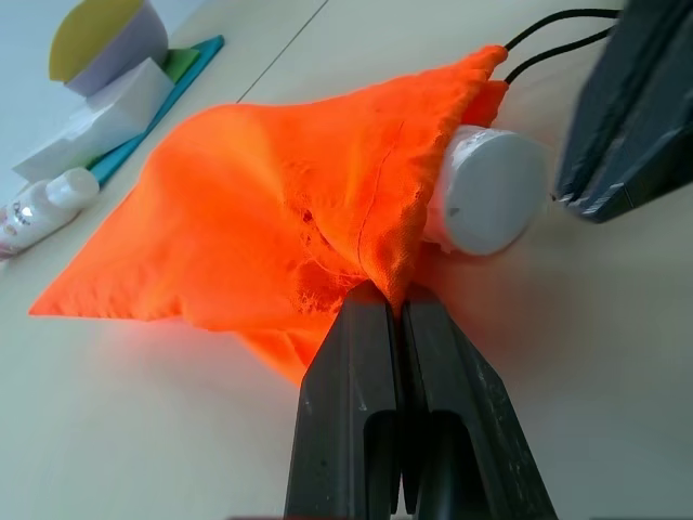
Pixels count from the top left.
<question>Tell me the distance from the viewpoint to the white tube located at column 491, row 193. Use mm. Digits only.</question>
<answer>107</answer>
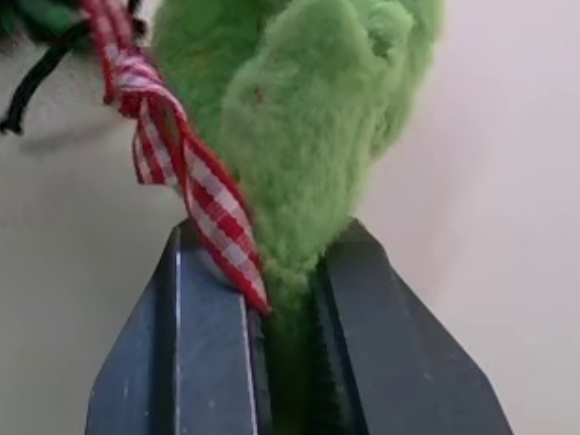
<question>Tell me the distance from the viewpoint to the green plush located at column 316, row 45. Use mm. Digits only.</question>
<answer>74</answer>
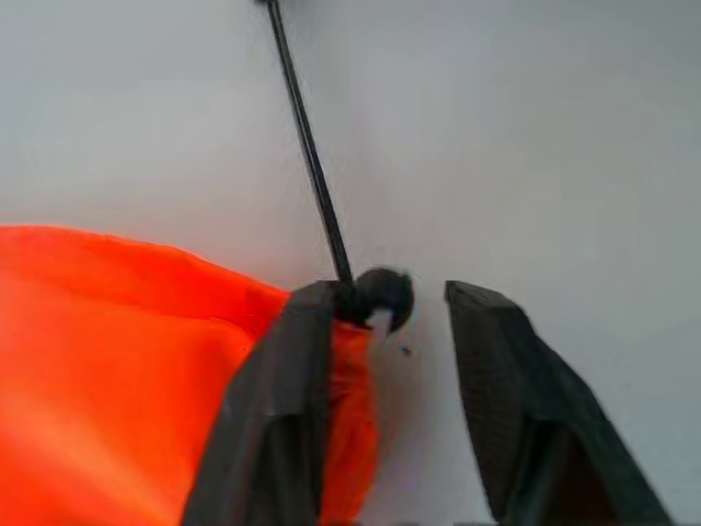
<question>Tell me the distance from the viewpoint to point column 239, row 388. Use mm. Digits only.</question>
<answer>68</answer>
